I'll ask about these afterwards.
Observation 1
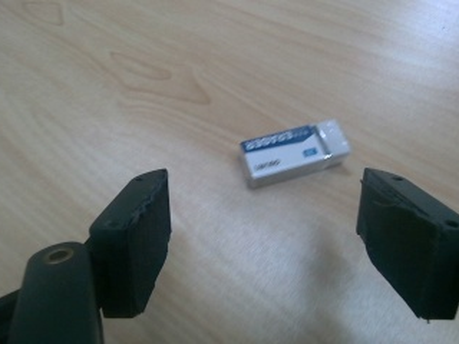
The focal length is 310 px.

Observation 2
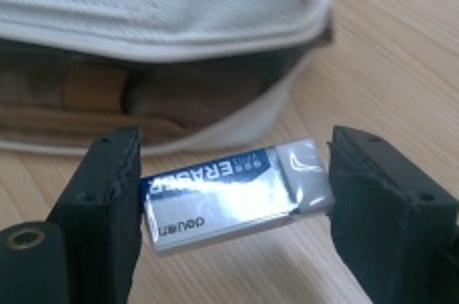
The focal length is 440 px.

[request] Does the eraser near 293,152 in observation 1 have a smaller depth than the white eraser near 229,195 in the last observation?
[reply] No
